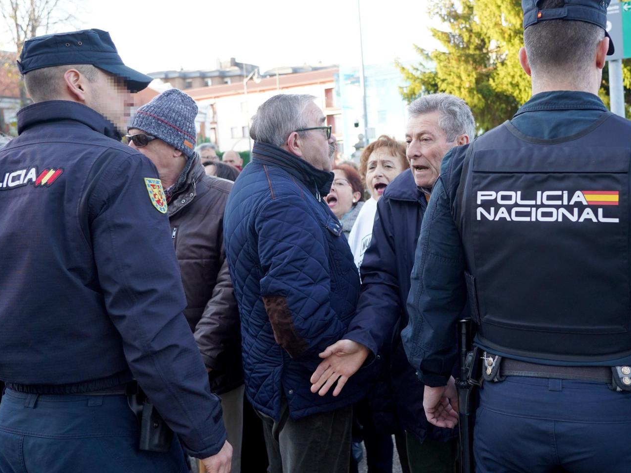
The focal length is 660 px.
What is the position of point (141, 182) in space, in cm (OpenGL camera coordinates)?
(-53, 17, -206)

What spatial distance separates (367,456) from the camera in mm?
3827

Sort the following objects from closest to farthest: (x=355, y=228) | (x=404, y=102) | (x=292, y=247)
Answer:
(x=292, y=247) → (x=355, y=228) → (x=404, y=102)

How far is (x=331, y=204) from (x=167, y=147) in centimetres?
254

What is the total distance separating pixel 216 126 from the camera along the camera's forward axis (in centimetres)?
7347

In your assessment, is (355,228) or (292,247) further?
(355,228)

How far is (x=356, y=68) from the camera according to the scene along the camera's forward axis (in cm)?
4317

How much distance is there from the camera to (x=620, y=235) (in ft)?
5.87

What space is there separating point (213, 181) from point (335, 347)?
1.26m

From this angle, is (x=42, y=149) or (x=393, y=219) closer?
(x=42, y=149)

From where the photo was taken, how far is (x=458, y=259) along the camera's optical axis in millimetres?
2128

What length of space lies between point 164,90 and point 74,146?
5.54ft

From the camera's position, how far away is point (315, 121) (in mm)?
2991

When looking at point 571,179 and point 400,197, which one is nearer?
point 571,179

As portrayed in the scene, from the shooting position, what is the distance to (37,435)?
2.00 metres

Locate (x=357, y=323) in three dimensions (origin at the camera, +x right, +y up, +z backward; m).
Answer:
(0.17, -0.36, -2.73)

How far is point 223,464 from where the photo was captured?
2.14 meters

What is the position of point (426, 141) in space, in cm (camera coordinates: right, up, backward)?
(52, 45, -306)

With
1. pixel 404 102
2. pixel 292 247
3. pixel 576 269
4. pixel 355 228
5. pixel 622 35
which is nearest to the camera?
pixel 576 269

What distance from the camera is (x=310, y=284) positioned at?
257 centimetres

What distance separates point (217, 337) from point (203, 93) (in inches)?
2916

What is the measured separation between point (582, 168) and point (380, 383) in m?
1.52

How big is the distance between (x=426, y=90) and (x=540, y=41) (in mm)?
19223
